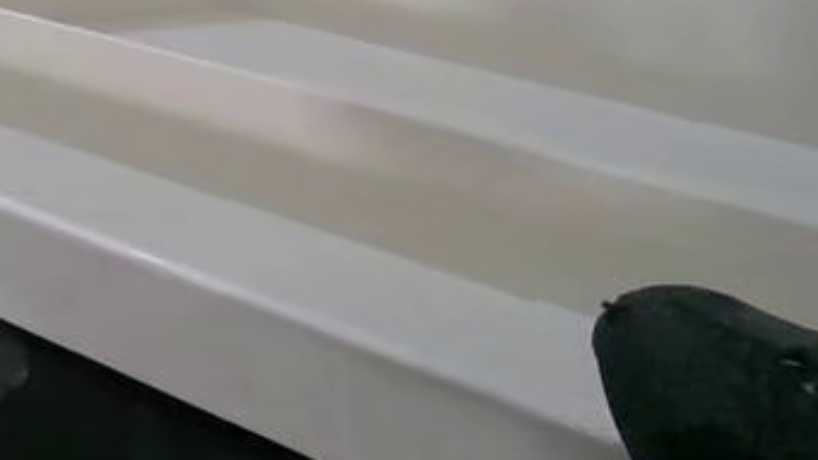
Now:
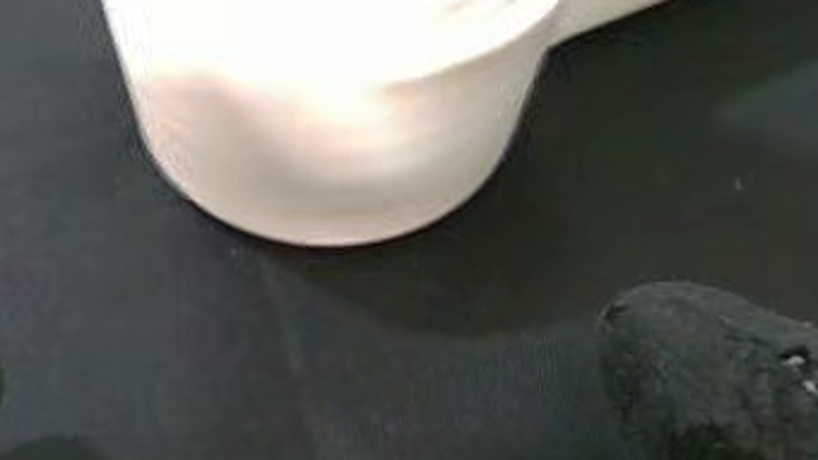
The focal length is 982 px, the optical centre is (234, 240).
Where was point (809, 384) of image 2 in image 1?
on the gripper
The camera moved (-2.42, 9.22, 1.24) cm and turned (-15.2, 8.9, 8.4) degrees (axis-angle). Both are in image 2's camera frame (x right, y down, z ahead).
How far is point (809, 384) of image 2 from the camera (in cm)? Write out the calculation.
Same point in image 1: it moves with the camera, so can't triangulate
Depth by eye ≈ 7.1 cm
